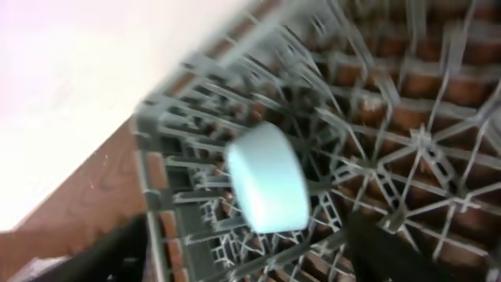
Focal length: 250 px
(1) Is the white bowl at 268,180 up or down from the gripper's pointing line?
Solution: Down.
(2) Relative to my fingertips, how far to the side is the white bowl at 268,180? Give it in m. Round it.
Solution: Right: 0.02 metres.
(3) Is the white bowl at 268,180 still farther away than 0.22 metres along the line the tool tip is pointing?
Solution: Nope.
